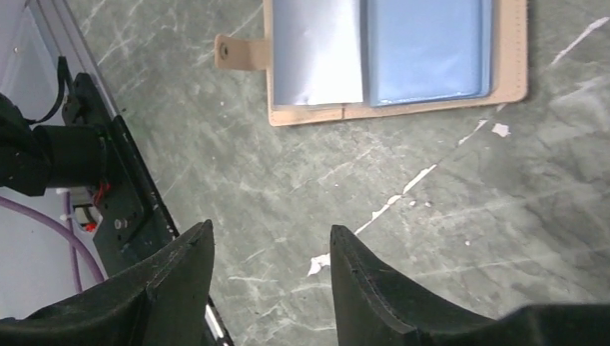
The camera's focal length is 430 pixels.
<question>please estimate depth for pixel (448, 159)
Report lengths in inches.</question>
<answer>9.3in</answer>
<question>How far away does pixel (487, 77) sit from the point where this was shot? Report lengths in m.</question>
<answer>0.214m</answer>
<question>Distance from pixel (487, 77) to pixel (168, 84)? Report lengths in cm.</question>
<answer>28.0cm</answer>
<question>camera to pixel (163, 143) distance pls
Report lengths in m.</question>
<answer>0.398m</answer>
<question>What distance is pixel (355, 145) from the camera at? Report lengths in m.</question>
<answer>0.272m</answer>
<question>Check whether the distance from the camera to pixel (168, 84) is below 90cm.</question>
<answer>yep</answer>
